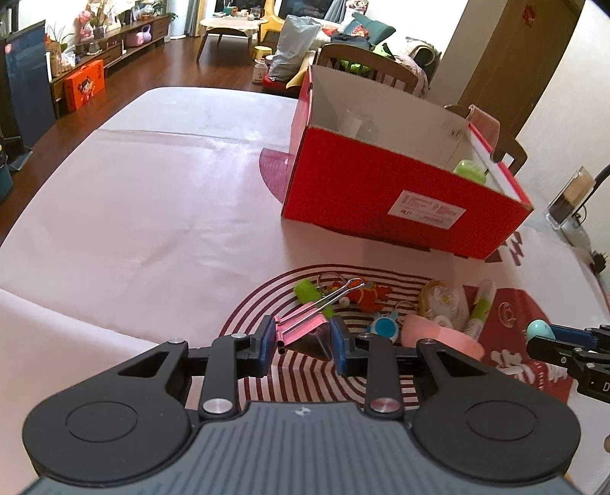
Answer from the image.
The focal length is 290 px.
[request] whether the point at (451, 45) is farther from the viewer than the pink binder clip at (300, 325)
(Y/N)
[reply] Y
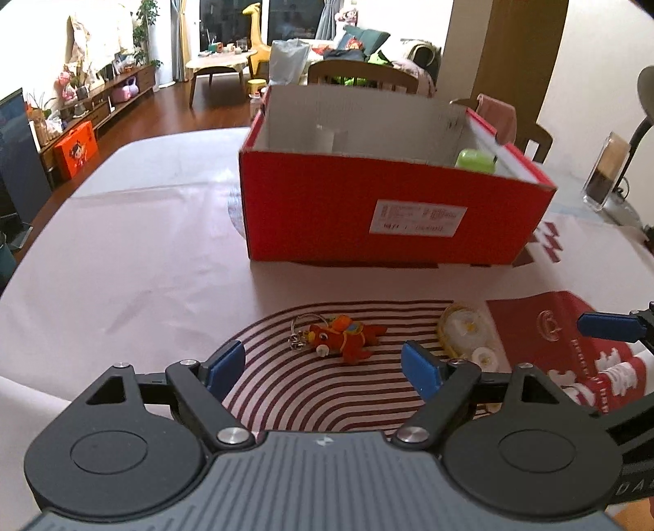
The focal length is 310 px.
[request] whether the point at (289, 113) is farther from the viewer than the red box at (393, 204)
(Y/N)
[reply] Y
